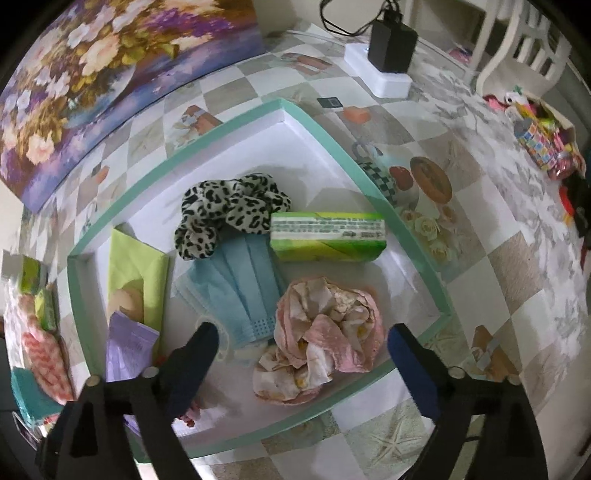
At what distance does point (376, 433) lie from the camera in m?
0.121

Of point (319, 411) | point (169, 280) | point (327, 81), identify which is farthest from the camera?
point (327, 81)

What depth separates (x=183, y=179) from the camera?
20.3 cm

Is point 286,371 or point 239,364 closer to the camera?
point 286,371

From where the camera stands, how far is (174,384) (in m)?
0.058

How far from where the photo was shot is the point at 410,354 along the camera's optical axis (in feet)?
0.241

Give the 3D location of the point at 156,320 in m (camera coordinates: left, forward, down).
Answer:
(0.114, 0.154, 0.063)

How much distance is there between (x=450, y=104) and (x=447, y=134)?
0.084 m

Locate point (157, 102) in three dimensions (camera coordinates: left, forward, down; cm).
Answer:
(22.1, 27.2, -22.7)

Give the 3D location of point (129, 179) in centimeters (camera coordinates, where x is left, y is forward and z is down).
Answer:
(20.2, 22.0, -7.9)

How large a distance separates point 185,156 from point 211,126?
0.212 ft

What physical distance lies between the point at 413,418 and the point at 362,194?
0.621ft

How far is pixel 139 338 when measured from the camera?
122 mm

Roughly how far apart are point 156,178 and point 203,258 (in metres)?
0.109

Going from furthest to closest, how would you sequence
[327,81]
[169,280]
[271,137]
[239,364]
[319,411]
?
1. [327,81]
2. [271,137]
3. [169,280]
4. [239,364]
5. [319,411]

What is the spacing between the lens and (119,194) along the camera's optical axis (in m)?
0.215

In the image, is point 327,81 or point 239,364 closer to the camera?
point 239,364

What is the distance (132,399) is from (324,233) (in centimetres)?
11.5

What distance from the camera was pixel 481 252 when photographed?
159 mm

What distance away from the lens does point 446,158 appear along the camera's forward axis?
0.633 feet

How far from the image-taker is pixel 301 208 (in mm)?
181

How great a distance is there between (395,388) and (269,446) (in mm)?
109

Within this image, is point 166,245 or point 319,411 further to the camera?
point 166,245
